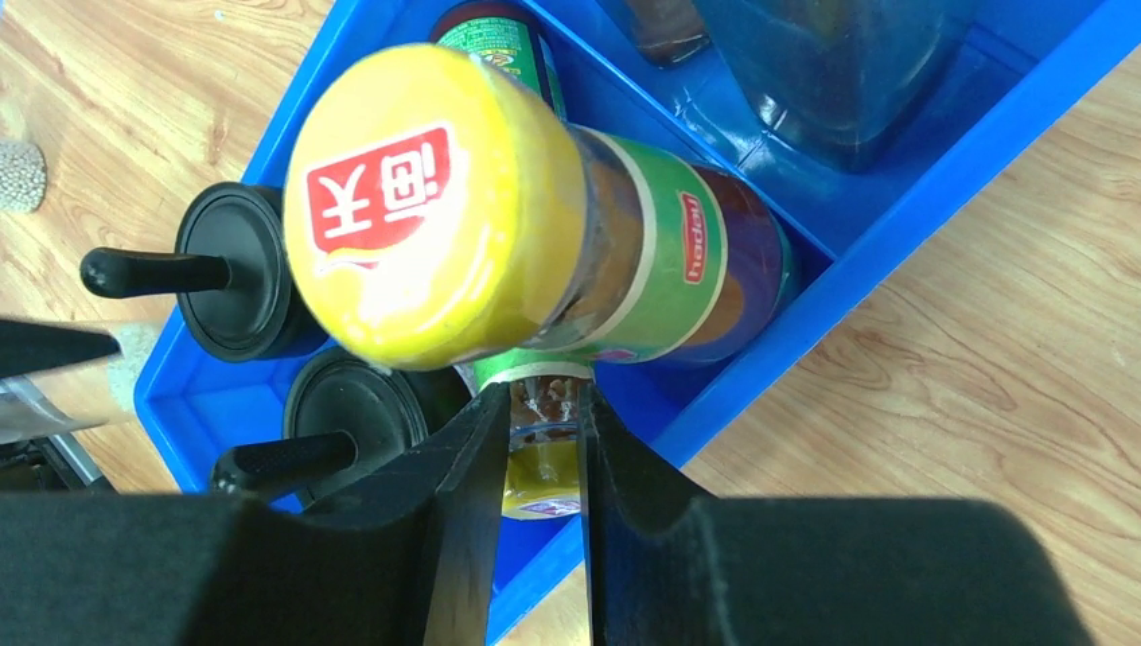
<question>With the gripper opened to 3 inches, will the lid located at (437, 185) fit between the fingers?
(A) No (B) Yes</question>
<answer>B</answer>
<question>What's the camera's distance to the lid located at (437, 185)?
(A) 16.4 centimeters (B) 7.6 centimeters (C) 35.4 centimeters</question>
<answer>B</answer>
